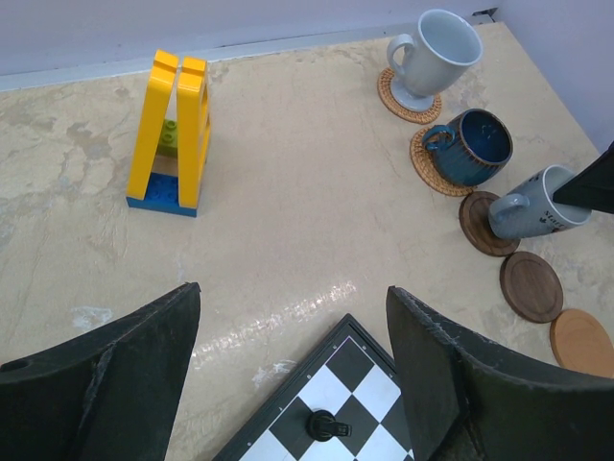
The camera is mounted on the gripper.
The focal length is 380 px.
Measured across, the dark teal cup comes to 9.4 cm.
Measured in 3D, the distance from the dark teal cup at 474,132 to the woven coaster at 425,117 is 7.1 cm.
